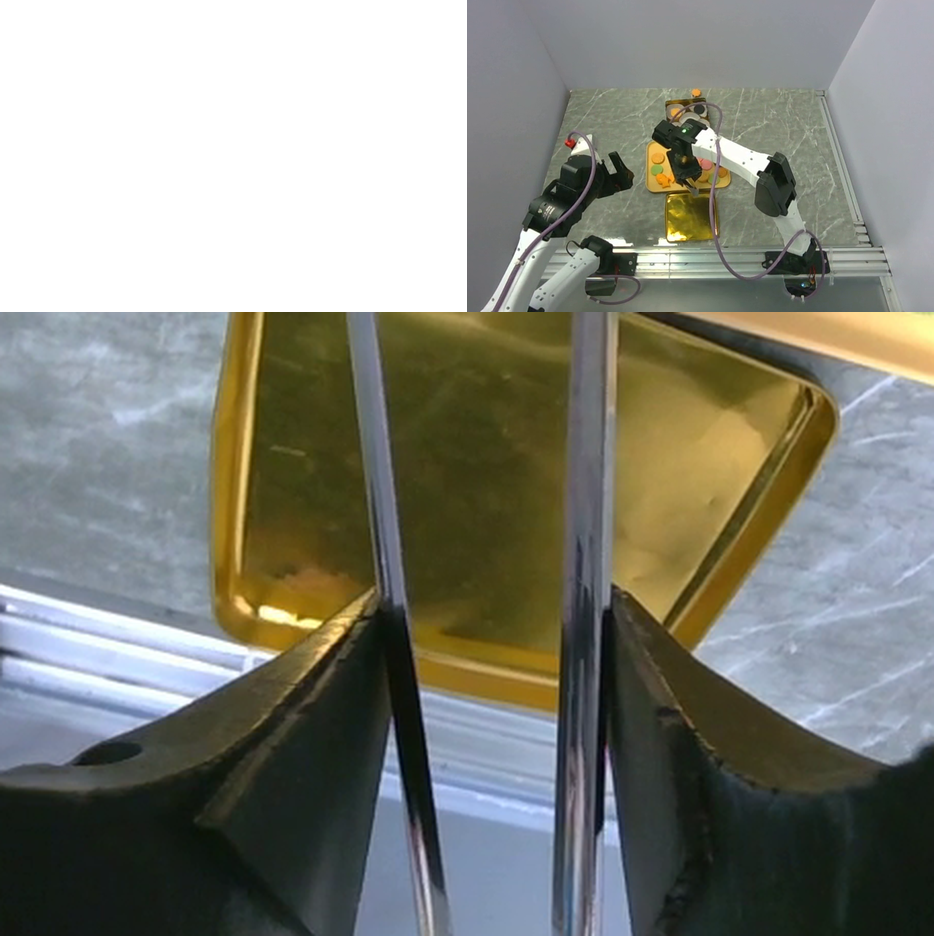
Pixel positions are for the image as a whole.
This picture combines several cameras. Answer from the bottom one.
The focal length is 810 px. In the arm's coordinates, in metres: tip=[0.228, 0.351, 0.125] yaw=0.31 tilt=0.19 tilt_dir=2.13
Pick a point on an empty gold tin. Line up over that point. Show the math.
Empty gold tin: pixel (510, 491)
Where the gripper would land: (528, 333)
Error right in the image ≈ -0.007 m
Error up in the image ≈ -0.060 m
Image right, in the arm's axes = (cos(yaw), sin(yaw)) = (cos(0.31), sin(0.31)) = (0.952, 0.305)
Image up, in the arm's axes = (-sin(yaw), cos(yaw)) = (-0.305, 0.952)
Move = error right · image right + error up · image up = -0.007 · (0.952, 0.305) + (-0.060) · (-0.305, 0.952) = (0.012, -0.059) m
New position = tip + move = (0.228, 0.351) + (0.012, -0.059) = (0.240, 0.292) m
Distance to move = √(0.012² + (-0.059)²) = 0.060 m
Lined up to begin with (within 0.02 m)? 0.060 ≥ 0.02, so no
